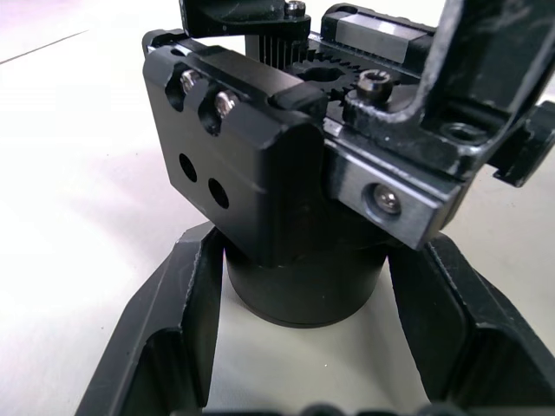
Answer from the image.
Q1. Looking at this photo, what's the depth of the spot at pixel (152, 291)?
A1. Approximately 6.4 centimeters.

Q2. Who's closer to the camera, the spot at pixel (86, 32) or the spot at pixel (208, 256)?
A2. The spot at pixel (208, 256).

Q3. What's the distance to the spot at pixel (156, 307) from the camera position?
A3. Approximately 6.1 centimeters.

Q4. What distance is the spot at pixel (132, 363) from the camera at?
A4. Approximately 5.4 centimeters.

